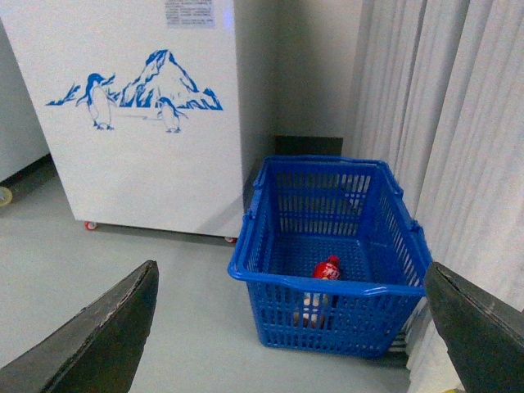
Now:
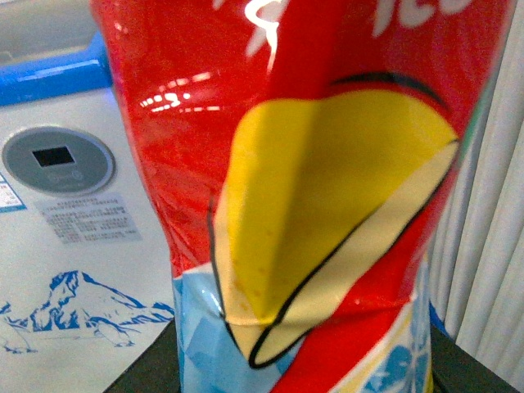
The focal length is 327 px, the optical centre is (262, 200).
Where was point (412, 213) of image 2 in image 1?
out of view
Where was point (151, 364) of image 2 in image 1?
on the gripper
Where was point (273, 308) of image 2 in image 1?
out of view
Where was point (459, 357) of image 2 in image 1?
on the gripper
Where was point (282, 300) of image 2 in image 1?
out of view
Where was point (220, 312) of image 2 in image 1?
moved
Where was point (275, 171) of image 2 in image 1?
out of view
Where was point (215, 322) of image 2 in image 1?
moved
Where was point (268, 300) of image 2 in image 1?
out of view
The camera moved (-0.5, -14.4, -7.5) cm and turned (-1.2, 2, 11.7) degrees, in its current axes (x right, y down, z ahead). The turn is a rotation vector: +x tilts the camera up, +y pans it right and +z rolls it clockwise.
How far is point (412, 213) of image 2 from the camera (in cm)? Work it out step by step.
Same point in image 1: out of view, so can't triangulate
Depth ≈ 6.4 cm
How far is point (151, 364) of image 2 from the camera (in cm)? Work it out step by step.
Same point in image 1: it moves with the camera, so can't triangulate
Depth ≈ 6.1 cm
